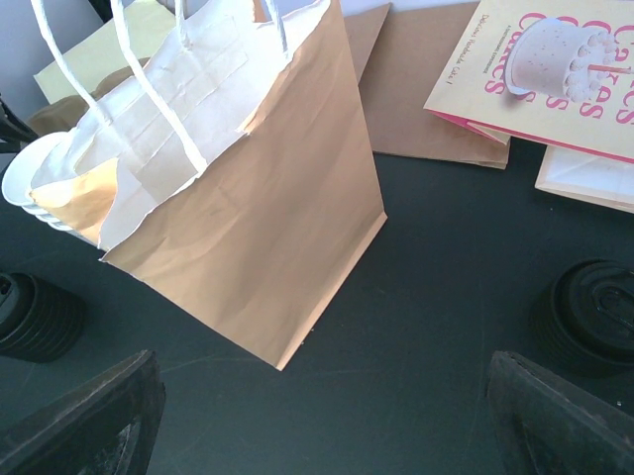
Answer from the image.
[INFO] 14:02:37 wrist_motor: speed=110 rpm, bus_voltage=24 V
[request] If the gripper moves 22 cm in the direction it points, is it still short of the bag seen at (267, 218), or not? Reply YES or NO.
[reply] NO
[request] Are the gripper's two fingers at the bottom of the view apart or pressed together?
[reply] Apart
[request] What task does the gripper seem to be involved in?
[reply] It seems to be handling or approaching a brown paper bag on a dark surface.
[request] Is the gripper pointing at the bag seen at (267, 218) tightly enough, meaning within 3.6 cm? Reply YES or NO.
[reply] NO
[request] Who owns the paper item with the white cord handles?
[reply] The photo can't tell.
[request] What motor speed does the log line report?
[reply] 110 rpm
